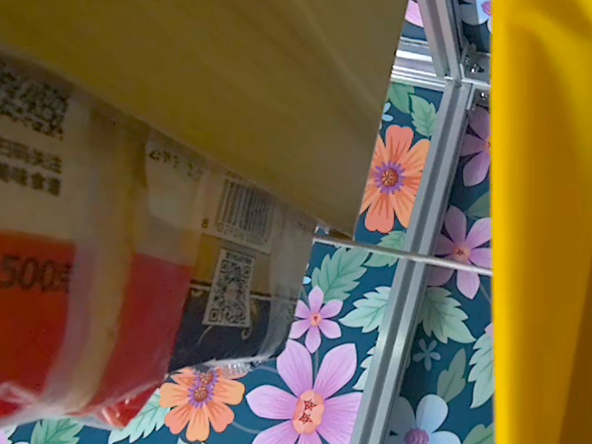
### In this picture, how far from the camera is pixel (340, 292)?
Depth: 678 millimeters.

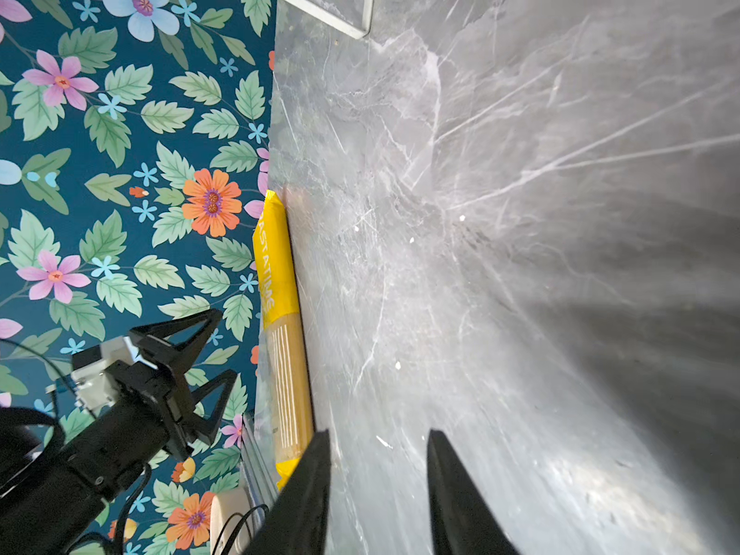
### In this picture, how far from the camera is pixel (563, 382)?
Depth: 114 millimeters.

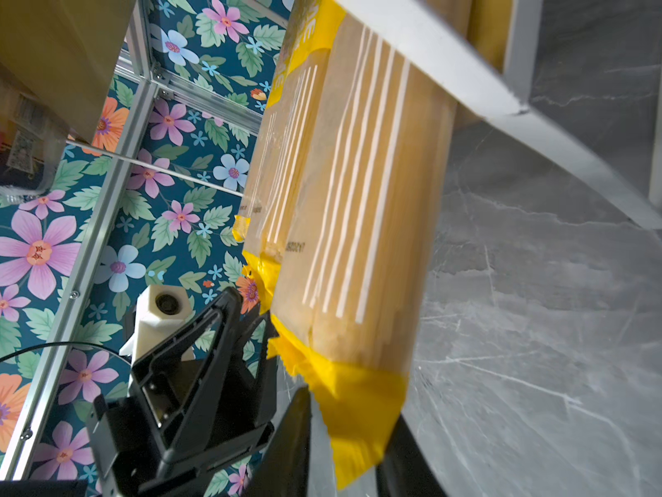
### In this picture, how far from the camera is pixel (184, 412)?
Depth: 154 millimeters.

